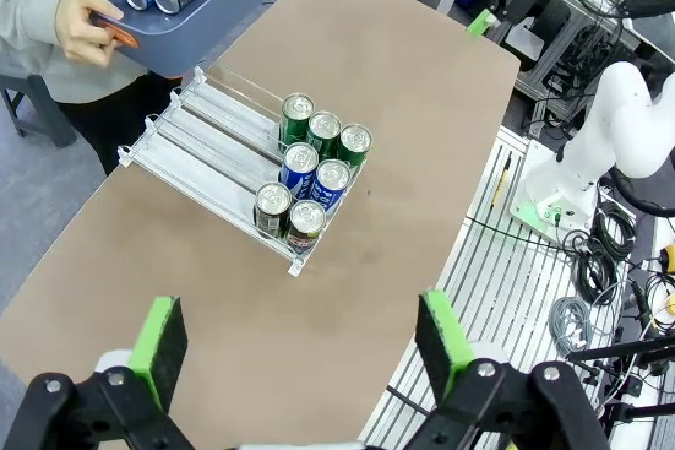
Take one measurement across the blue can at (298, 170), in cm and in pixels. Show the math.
True size: about 4.9 cm
Opposite edges: (282, 166), (314, 175)
Size in the image = sqrt((314 - 282)^2 + (175 - 166)^2) = 33 px
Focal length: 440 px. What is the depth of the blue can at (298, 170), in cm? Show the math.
Distance = focal length * true size / size in the image = 440 * 4.9 / 33 = 65.3 cm
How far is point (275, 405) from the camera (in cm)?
60.6
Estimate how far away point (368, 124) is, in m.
0.868
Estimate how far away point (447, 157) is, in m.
0.857
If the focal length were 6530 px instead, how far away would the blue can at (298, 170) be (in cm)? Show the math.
Distance = focal length * true size / size in the image = 6530 * 4.9 / 33 = 969.6 cm
